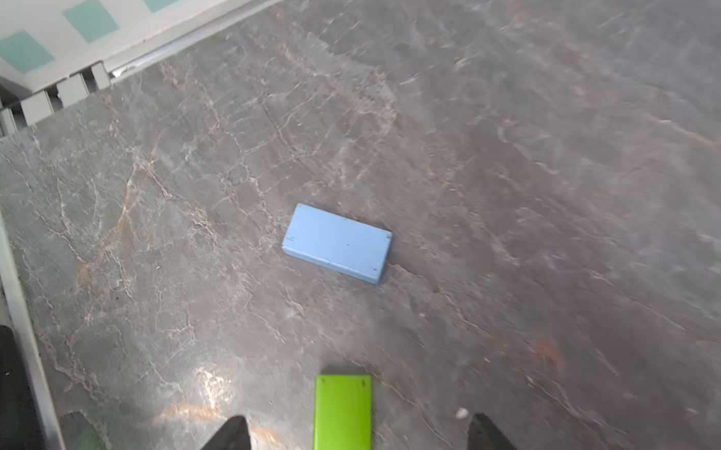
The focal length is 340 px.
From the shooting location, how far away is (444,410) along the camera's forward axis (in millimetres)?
185

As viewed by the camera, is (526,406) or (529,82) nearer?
(526,406)

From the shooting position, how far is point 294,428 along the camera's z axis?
0.606ft

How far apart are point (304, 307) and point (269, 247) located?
0.043 m

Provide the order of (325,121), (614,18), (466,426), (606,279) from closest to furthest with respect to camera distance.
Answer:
(466,426), (606,279), (325,121), (614,18)

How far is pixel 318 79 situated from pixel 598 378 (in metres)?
0.254

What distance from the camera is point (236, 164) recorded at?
0.786ft

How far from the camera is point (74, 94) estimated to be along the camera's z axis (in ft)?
0.872

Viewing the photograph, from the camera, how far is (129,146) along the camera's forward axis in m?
0.247

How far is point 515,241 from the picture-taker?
21.6cm

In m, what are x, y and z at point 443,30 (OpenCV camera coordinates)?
(0.063, -0.138, 0.272)

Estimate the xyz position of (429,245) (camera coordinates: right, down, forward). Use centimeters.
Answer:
(4.3, 1.3, 21.6)

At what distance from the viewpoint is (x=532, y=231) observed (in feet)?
0.715

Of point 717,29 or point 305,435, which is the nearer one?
point 305,435

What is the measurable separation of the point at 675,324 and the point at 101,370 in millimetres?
336

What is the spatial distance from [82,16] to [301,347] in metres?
0.321

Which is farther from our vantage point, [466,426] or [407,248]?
[407,248]

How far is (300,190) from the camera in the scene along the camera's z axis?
0.760 feet

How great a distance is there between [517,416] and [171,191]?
250 millimetres

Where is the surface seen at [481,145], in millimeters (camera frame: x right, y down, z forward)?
(82, -50, 239)

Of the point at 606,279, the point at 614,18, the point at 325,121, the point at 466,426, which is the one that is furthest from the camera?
the point at 614,18

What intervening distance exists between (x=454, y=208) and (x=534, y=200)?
52 mm

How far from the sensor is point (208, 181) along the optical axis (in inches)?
9.28
